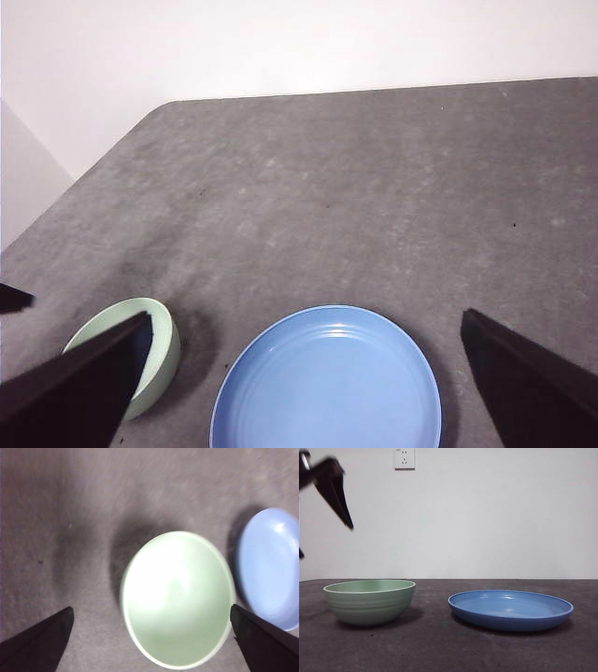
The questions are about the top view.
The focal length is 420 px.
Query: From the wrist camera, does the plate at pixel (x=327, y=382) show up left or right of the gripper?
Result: Right.
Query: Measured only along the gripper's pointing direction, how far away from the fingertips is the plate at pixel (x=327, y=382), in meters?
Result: 0.207 m.
